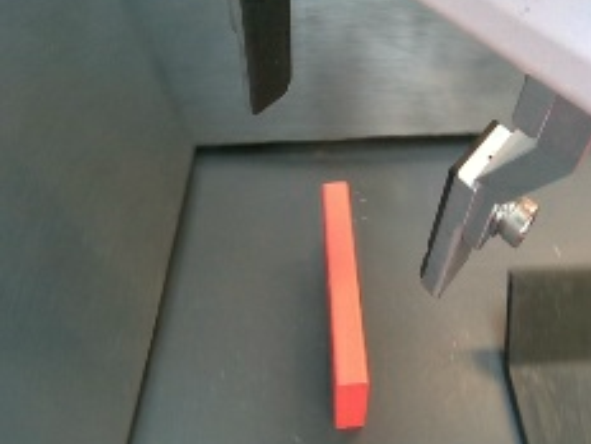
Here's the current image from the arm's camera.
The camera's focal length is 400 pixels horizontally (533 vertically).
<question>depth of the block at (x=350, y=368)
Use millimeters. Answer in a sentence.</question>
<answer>The estimated depth of the block at (x=350, y=368) from the camera is 186 mm.</answer>
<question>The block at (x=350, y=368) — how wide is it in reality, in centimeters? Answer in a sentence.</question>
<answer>To grasp the block at (x=350, y=368), the gripper must open about 1.5 cm.</answer>
